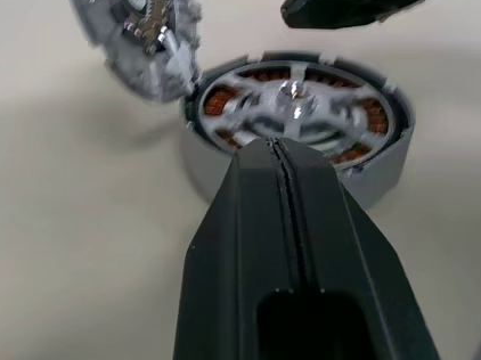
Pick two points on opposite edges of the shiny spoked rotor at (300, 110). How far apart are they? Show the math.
Actual size ≈ 8.2 cm
Edges: (202, 96), (394, 124)
Size in pixels = √((394 − 202)² + (124 − 96)²) = 194 px
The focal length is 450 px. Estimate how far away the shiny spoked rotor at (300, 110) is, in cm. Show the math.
Depth = focal length × actual size / size in pixels = 450 × 8.2 / 194 = 19.0 cm
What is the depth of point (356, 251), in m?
0.06
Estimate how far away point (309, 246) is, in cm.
6.1
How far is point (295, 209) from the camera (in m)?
0.07
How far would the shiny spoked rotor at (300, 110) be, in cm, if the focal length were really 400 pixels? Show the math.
Depth = focal length × actual size / size in pixels = 400 × 8.2 / 194 = 16.9 cm
